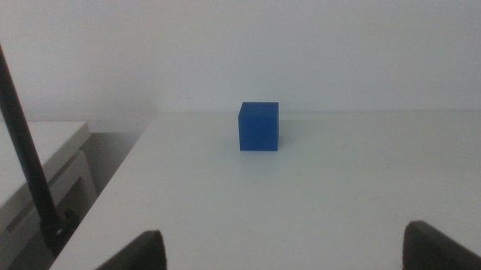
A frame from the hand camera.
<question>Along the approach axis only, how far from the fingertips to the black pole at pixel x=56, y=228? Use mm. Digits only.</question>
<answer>300</answer>
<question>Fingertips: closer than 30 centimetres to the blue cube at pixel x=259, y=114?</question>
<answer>No.</answer>
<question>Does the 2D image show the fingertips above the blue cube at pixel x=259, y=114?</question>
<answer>No.</answer>
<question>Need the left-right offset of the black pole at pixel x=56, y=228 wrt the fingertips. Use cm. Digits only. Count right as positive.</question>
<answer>-26.2</answer>
